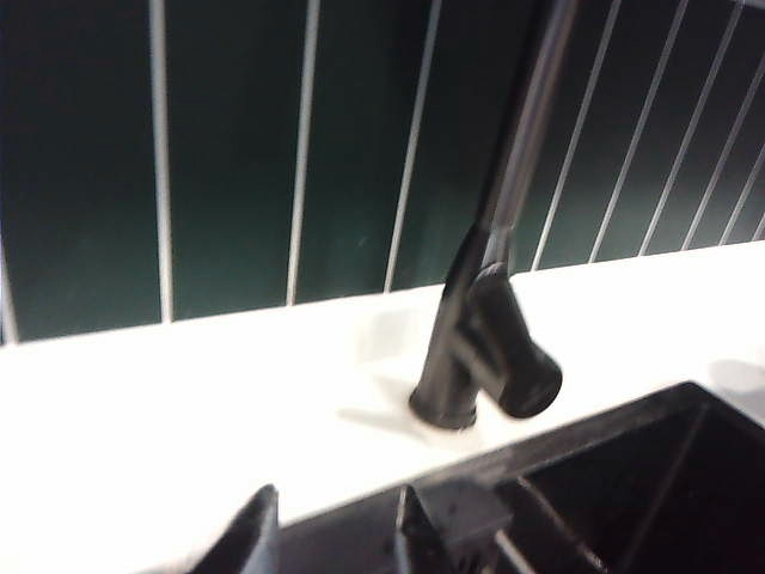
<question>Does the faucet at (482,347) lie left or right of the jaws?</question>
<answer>To reach the faucet at (482,347), the hand has to go right.</answer>
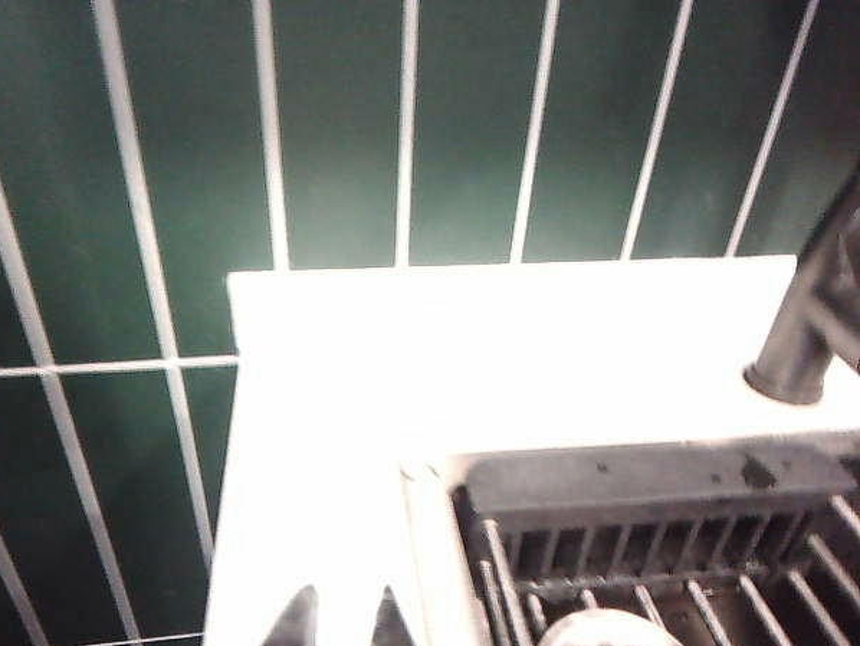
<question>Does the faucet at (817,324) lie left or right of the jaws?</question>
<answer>To reach the faucet at (817,324), the hand has to go right.</answer>
